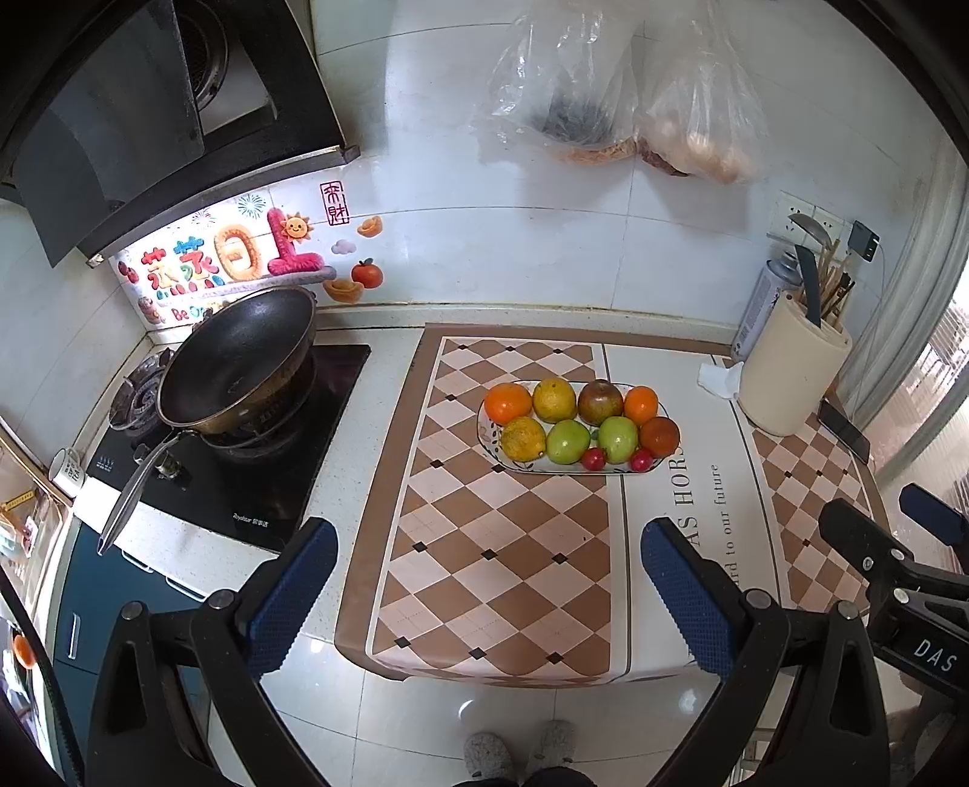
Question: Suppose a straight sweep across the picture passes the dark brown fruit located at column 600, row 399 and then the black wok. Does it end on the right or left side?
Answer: Left.

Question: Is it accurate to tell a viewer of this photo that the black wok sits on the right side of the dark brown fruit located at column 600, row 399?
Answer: No.

